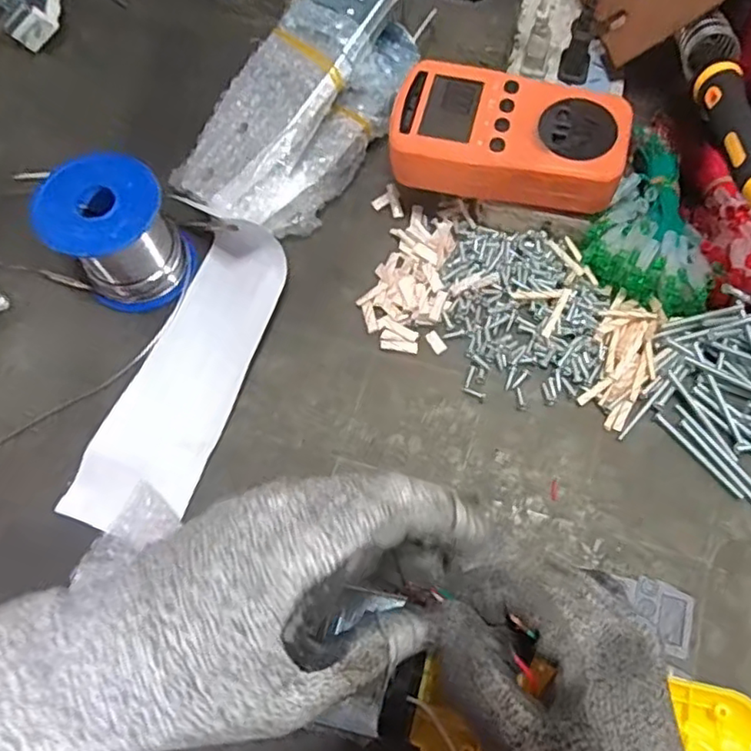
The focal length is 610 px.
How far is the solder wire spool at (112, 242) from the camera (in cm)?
34.1
